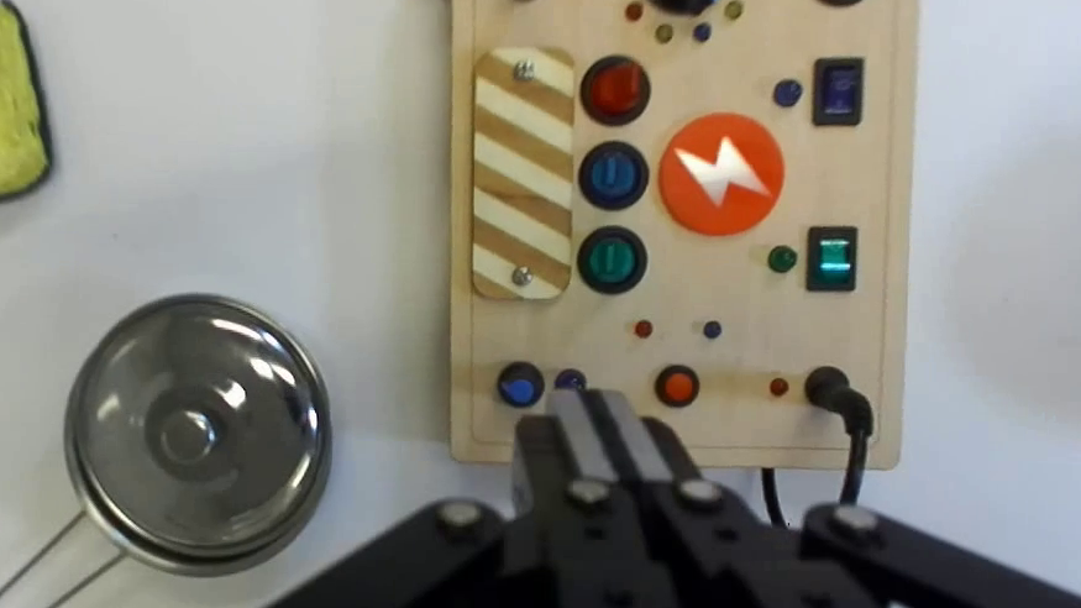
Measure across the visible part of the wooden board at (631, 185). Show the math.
True span ~ 14.9 cm
Edges: (449, 183), (909, 189)
Apparent span = sqrt((909 - 449)**2 + (189 - 183)**2) = 460 px
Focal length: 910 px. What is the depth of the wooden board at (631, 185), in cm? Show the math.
Depth = focal length * true span / apparent span = 910 * 14.9 / 460 = 29.5 cm
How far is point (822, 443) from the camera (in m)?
0.304
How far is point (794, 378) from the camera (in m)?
0.303
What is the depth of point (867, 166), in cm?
29.4
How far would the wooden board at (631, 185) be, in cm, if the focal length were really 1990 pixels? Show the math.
Depth = focal length * true span / apparent span = 1990 * 14.9 / 460 = 64.5 cm
